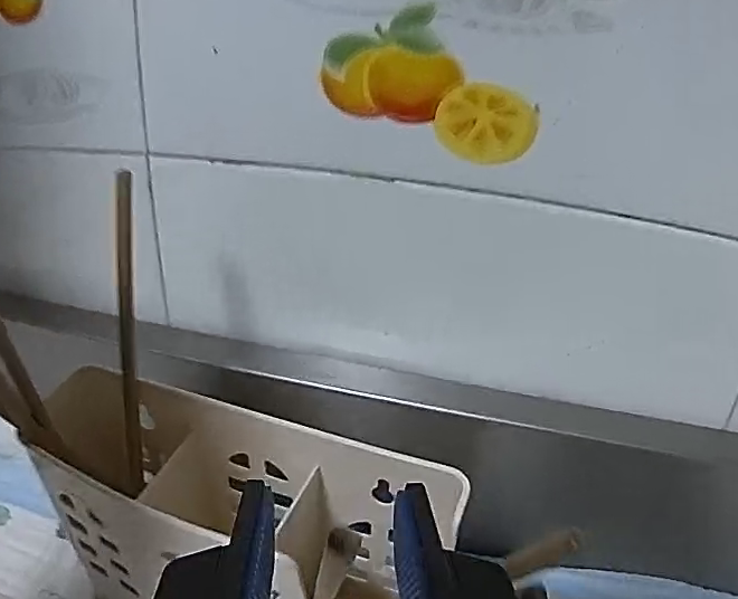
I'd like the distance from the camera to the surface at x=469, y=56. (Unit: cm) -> 28.6
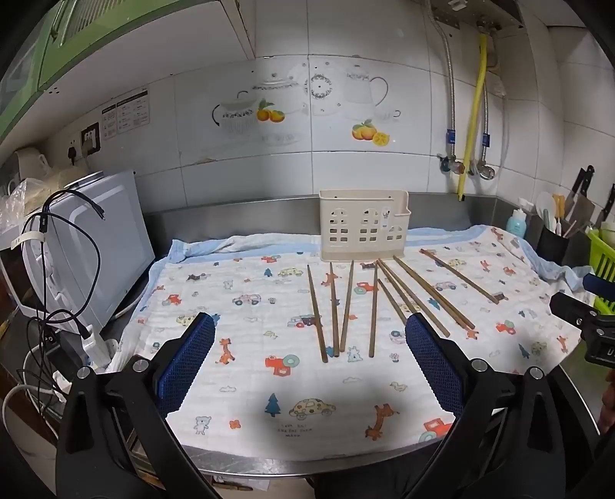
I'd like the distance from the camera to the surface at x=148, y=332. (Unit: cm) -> 31.4
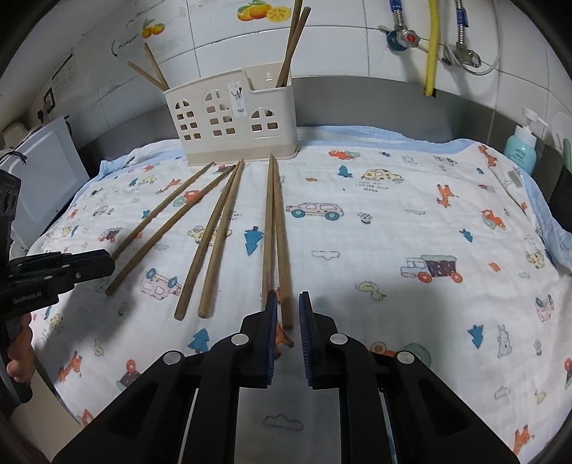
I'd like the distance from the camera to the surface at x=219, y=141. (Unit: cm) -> 29.6
